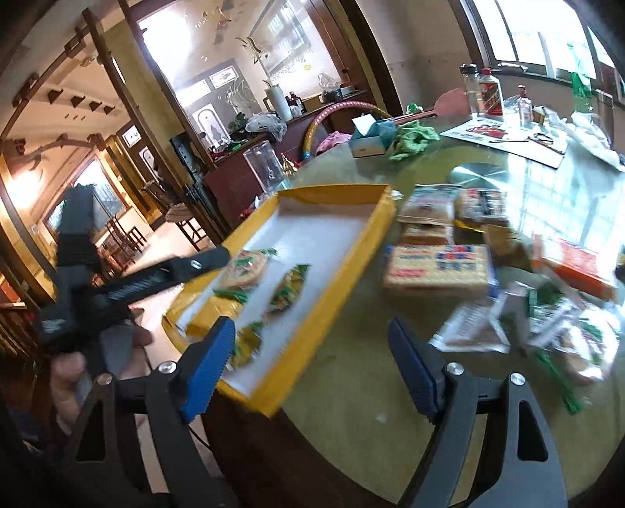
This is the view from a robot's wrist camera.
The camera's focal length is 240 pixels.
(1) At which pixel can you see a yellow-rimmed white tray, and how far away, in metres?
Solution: (339, 194), 0.368 m
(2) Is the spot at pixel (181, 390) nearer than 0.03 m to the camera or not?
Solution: no
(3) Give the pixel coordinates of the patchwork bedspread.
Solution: I'd need a view that shows the patchwork bedspread, and this one doesn't.
